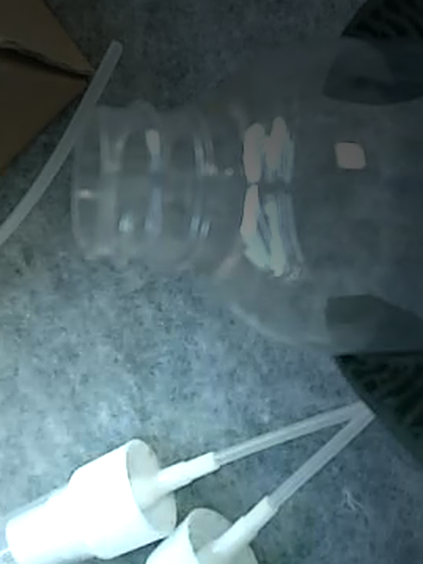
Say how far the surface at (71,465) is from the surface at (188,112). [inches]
3.9
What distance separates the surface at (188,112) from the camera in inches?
6.4
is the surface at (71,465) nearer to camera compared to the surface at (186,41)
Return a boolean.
false
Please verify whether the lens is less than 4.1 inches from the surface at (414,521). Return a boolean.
false
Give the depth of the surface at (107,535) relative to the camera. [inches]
6.7
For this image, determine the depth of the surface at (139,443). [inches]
7.0
